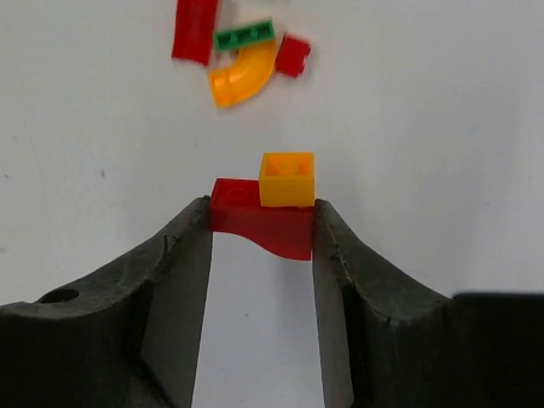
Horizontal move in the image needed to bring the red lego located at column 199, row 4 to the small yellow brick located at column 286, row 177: right.
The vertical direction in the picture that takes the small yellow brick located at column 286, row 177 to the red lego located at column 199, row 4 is up.
